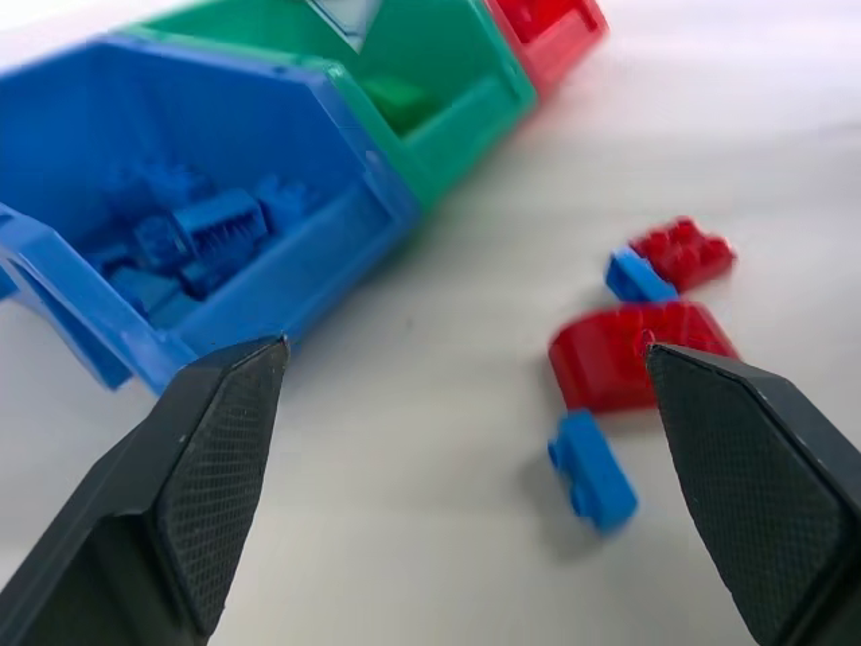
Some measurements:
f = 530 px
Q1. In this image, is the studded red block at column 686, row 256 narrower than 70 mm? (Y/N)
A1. Y

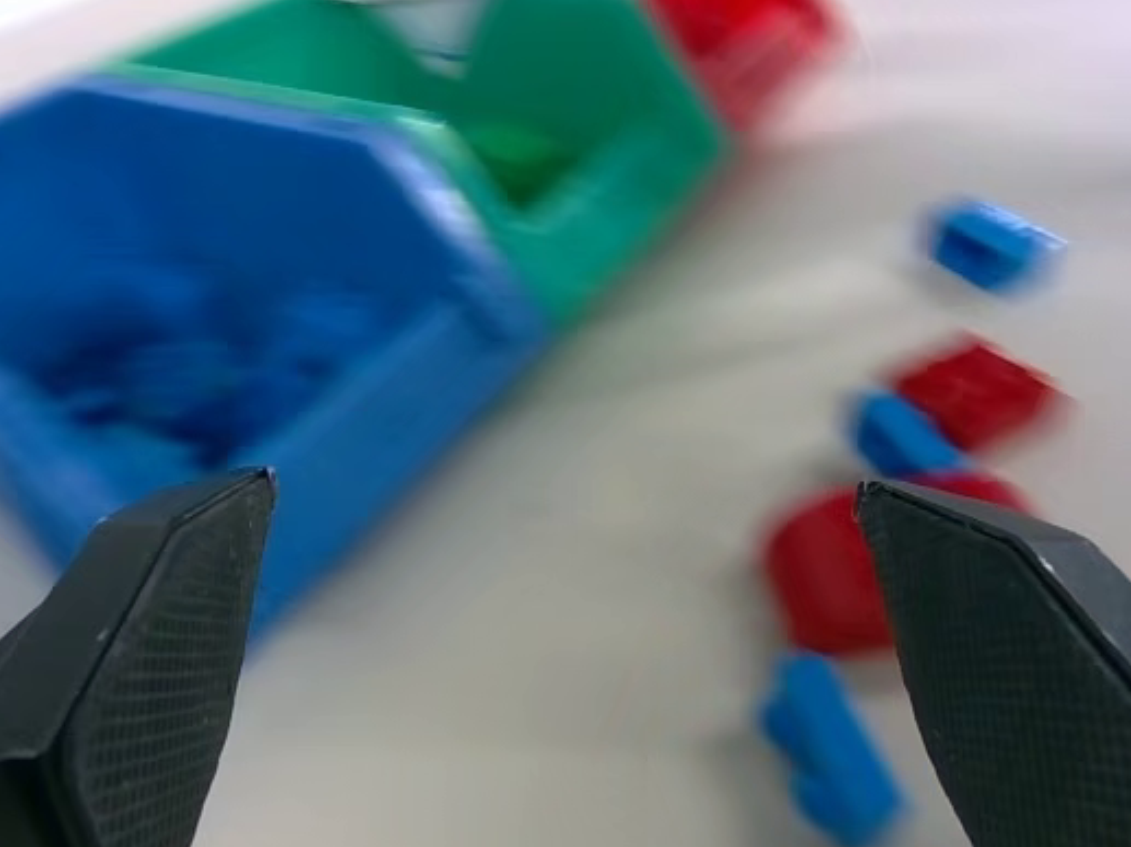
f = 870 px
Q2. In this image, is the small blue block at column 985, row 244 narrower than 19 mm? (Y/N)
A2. N

